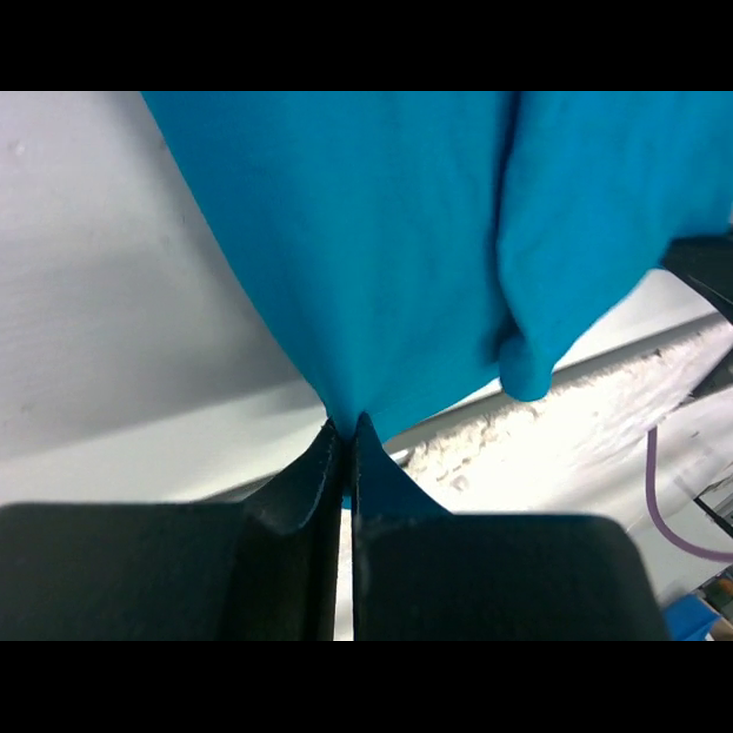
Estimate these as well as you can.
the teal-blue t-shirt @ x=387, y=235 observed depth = 125 mm
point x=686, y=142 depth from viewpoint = 158 mm
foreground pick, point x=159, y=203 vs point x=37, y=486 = point x=159, y=203
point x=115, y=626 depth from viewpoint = 29 mm
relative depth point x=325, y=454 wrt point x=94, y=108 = 24 mm
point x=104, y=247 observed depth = 101 mm
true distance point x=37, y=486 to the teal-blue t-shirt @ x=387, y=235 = 129 mm
